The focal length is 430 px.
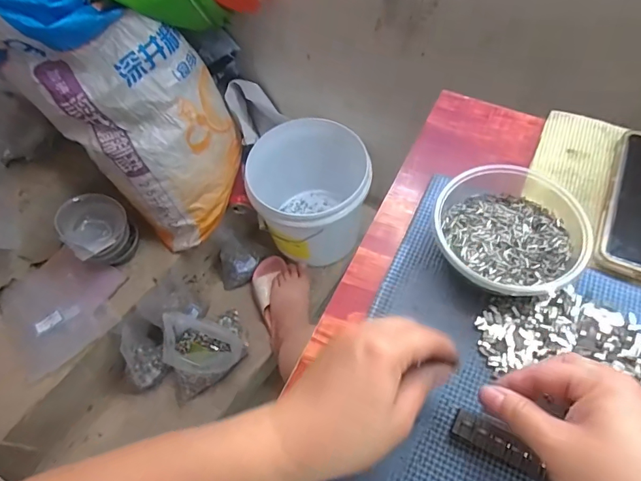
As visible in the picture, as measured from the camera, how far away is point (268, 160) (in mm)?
1013

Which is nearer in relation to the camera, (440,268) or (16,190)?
(440,268)

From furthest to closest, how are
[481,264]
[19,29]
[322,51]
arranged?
[322,51] → [19,29] → [481,264]

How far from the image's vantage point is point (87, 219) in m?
0.883

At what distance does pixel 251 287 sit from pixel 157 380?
11.73 inches

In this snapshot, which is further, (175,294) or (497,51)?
(175,294)

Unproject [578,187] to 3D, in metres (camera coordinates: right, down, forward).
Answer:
(0.240, -0.050, 0.415)

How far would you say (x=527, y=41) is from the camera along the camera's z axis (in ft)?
1.932

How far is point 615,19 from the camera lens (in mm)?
527

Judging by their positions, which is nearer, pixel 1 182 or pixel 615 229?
pixel 615 229

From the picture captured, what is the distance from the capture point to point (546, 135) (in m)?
0.452

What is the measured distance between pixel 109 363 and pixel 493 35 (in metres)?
0.979

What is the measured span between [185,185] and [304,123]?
0.326 metres

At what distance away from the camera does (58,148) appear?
3.190 ft

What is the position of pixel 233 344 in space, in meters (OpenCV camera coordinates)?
(-0.192, 0.228, 0.941)

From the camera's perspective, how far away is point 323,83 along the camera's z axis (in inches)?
35.52

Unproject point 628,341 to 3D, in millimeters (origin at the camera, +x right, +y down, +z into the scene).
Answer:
(229, 75, 334)

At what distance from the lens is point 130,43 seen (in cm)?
71.3

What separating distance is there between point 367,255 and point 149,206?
0.647 m

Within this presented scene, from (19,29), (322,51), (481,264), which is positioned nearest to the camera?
(481,264)

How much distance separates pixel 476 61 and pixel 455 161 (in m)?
0.283

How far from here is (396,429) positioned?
0.254m

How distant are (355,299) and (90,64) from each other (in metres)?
0.634
